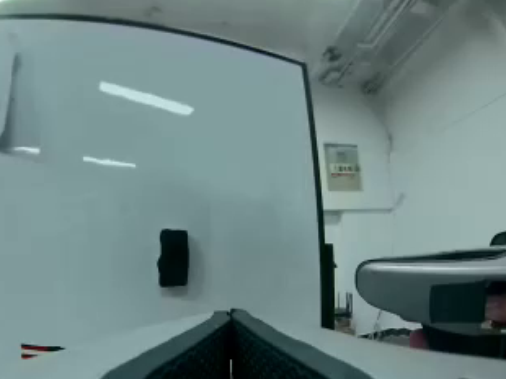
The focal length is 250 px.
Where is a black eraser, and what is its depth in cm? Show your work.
Pixel: (172, 257)
Opposite edges: (173, 229), (173, 286)
Apparent size = 286 - 229 = 57 px
True size ≈ 11.5 cm
Depth = focal length · true size / apparent size = 250 · 11.5 / 57 = 50.4 cm
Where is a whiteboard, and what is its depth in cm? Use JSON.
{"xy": [100, 196], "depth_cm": 48.0}
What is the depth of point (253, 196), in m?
0.593
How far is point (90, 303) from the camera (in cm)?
43.2
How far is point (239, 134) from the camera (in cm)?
61.3
